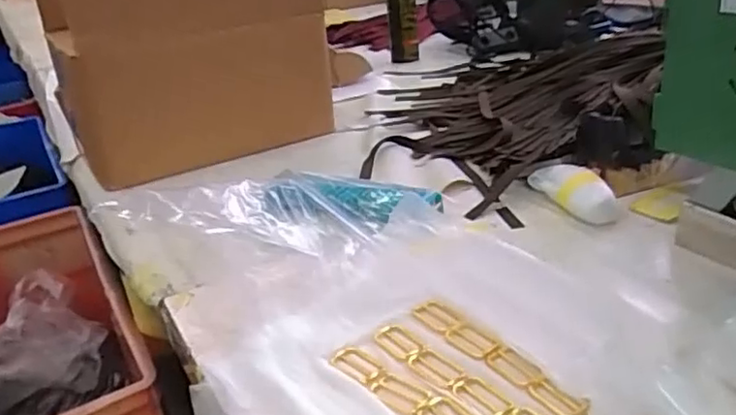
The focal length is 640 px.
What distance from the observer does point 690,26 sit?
1.405 feet

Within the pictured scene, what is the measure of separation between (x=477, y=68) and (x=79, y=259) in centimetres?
111.5

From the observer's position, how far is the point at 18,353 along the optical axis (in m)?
1.463

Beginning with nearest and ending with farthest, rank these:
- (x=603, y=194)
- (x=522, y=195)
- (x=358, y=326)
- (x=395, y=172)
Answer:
(x=358, y=326), (x=603, y=194), (x=522, y=195), (x=395, y=172)

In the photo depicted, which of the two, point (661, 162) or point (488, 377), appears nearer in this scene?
point (488, 377)

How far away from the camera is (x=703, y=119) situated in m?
0.445

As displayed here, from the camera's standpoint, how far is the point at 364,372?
20.37 inches

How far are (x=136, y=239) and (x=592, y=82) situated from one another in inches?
26.73

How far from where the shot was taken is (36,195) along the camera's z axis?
70.39 inches

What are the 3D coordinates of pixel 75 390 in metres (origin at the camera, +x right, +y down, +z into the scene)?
(-0.691, 0.430, 1.511)

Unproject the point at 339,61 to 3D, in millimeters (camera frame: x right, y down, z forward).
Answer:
(-56, -285, 1255)

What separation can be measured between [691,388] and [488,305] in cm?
22.0

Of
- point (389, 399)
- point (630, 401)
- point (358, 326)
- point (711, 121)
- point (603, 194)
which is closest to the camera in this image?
point (630, 401)

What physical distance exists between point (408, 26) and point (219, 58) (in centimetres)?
57.7

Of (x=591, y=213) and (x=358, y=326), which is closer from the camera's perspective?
(x=358, y=326)

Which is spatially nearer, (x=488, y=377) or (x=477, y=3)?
(x=488, y=377)

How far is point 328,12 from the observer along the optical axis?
7.087 feet

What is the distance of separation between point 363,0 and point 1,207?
50.45 inches

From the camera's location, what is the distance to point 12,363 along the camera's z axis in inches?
57.84

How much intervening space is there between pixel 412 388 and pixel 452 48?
1.184m

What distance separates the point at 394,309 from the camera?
587 mm

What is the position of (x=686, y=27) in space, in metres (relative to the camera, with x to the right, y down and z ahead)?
(0.214, -0.121, 0.432)

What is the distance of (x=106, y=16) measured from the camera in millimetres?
934
